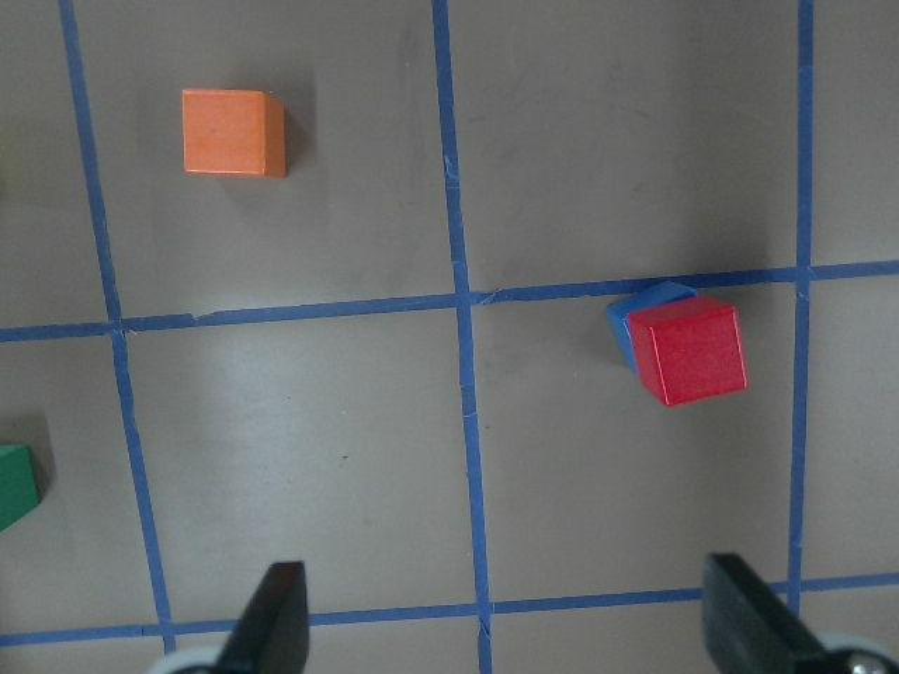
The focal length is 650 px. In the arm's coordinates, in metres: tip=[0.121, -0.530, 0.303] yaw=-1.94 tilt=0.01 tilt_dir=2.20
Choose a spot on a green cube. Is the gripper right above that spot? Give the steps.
Green cube: at (17, 476)
Going straight down, the gripper lands at: (472, 368)
Gap right in the picture ~ -0.325 m
Gap up in the picture ~ -0.070 m
Picture right, in the arm's axes = (cos(yaw), sin(yaw)) = (cos(-1.94), sin(-1.94)) = (-0.361, -0.933)
Picture up, in the arm's axes = (-sin(yaw), cos(yaw)) = (0.933, -0.361)
Move = gap right * picture right + gap up * picture up = -0.325 * (-0.361, -0.933) + (-0.070) * (0.933, -0.361) = (0.052, 0.328) m
New position = tip + move = (0.121, -0.530) + (0.052, 0.328) = (0.173, -0.202) m
Length of the move = sqrt(0.052**2 + 0.328**2) = 0.332 m
Lined up (within 0.02 m)? 0.332 >= 0.02, so no
